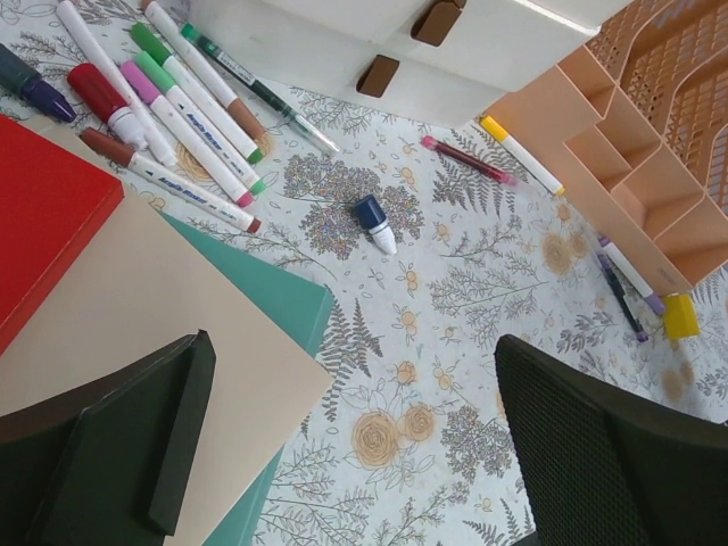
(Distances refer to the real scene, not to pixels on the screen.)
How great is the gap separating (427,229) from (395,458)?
0.638ft

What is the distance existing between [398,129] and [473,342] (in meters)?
0.204

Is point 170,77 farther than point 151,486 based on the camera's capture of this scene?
Yes

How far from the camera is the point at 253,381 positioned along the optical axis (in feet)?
0.958

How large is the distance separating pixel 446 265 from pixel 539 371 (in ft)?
1.074

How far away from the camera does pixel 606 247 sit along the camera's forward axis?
0.557 m

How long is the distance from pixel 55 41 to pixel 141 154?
0.090 m

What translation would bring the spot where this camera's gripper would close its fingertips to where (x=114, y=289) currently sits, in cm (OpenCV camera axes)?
(-14.0, -1.1, 12.9)

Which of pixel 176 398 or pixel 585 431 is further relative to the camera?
pixel 176 398

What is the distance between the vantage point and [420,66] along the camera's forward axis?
387 millimetres

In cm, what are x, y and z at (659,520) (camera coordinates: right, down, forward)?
(4.1, 3.4, 6.7)

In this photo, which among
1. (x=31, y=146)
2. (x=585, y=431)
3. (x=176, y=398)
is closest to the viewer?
(x=585, y=431)

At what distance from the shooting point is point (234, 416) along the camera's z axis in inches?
11.10

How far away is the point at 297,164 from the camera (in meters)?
0.384

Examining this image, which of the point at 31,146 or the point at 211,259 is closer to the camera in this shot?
the point at 31,146

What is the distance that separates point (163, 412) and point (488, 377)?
35.8 cm

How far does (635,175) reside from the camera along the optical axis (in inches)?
21.96

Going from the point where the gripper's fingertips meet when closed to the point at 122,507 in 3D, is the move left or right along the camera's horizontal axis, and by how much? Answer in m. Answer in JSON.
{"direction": "left", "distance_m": 0.042}

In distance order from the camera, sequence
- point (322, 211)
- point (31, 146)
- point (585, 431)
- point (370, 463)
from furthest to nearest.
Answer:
point (322, 211) > point (370, 463) > point (31, 146) > point (585, 431)

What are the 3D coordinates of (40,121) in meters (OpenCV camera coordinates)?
(-0.198, -0.093, 0.295)

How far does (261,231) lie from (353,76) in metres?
0.149

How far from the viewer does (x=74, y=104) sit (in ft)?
1.013

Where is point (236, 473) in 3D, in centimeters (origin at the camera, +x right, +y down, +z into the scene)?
(-7.2, 11.3, 27.2)

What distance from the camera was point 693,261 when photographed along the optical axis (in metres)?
0.584

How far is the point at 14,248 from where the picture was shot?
0.807 feet

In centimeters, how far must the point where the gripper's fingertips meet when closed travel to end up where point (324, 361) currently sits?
20.9

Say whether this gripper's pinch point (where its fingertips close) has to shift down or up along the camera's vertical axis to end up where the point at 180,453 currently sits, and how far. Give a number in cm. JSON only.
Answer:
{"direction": "down", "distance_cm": 2.5}
